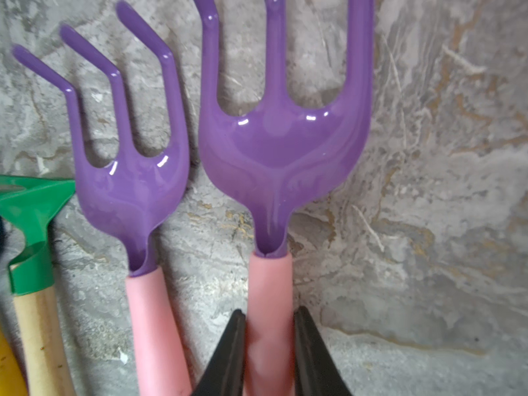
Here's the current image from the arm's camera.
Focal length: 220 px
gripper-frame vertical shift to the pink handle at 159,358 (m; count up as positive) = -0.034
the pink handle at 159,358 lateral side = left
